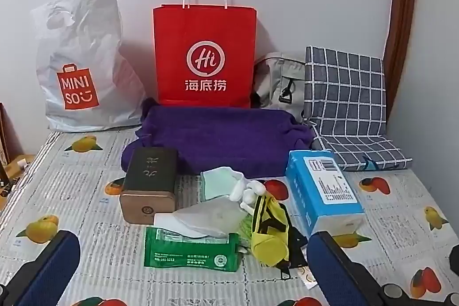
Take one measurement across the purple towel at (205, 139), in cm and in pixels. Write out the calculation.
True span ~ 35.5 cm
Endpoints: (137, 135), (309, 146)
Span in the image = sqrt((309 - 137)**2 + (146 - 135)**2) = 172 px
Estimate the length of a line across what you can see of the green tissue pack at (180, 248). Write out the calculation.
True span ~ 12.6 cm
Endpoints: (144, 246), (238, 253)
Span in the image = sqrt((238 - 144)**2 + (253 - 246)**2) = 94 px
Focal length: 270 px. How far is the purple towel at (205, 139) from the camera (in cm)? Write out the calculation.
Distance from the camera = focal length * true span / span in the image = 270 * 35.5 / 172 = 55.7 cm
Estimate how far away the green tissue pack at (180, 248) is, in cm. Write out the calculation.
Distance from the camera = focal length * true span / span in the image = 270 * 12.6 / 94 = 36.2 cm
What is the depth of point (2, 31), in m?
0.605
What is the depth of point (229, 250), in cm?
34.7
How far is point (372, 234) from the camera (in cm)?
37.8
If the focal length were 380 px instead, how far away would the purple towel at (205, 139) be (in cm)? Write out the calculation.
Distance from the camera = focal length * true span / span in the image = 380 * 35.5 / 172 = 78.4 cm
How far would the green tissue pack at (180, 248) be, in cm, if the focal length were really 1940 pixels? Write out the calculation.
Distance from the camera = focal length * true span / span in the image = 1940 * 12.6 / 94 = 260.0 cm
